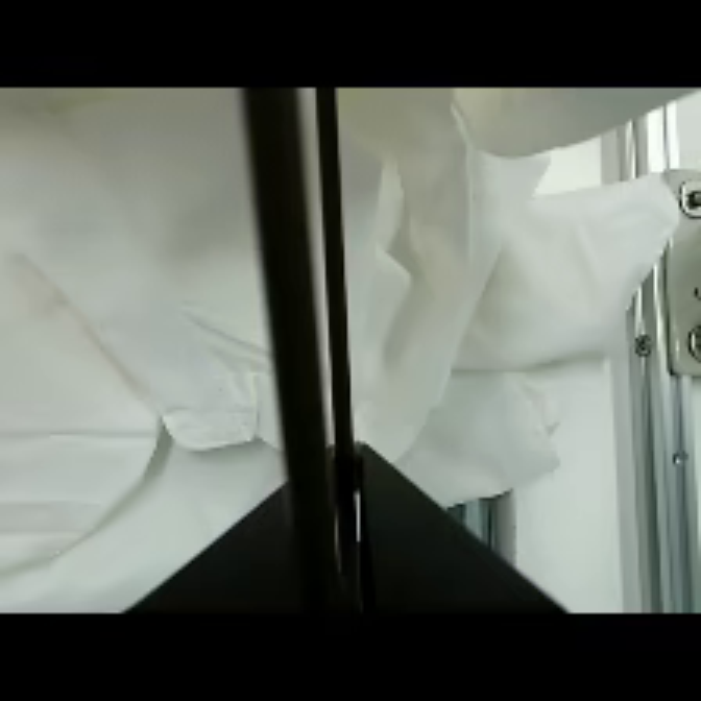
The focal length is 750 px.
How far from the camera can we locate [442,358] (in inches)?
12.13

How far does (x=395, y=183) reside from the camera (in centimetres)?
29.9

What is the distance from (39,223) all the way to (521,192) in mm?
185

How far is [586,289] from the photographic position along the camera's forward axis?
1.075ft

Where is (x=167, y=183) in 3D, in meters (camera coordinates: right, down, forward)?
(-0.058, -0.065, 0.273)

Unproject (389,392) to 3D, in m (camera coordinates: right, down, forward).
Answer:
(0.025, 0.012, 0.301)

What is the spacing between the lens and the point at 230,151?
10.95 inches

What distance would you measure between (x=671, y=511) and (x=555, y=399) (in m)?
0.08

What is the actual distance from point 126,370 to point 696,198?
0.29 metres

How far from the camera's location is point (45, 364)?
0.26 meters

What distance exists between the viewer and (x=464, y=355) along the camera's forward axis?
319 mm

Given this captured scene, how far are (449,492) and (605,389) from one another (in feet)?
0.32

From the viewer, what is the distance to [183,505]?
275 mm

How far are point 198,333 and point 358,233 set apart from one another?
0.239 ft

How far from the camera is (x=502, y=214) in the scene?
0.31m

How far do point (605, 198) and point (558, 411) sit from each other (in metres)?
0.10

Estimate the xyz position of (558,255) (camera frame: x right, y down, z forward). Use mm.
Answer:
(99, -46, 322)

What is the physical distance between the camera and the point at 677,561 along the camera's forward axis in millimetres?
359
